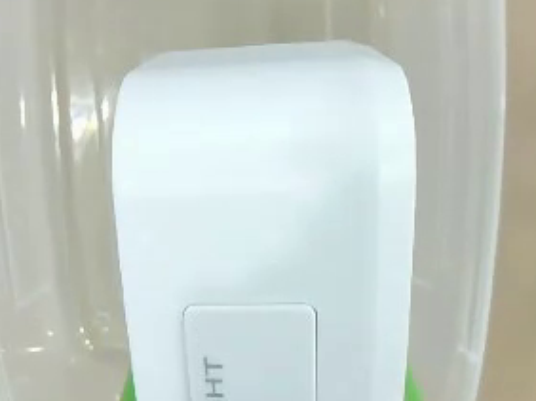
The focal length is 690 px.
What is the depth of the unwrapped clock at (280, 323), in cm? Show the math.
Physical span ≈ 4.3 cm
Opposite edges: (126, 323), (407, 323)
Span in pixels = 407 - 126 = 281 px
Depth = focal length * physical span / span in pixels = 690 * 4.3 / 281 = 10.6 cm
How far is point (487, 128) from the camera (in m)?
0.26
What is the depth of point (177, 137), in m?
0.10
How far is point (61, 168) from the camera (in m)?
0.34
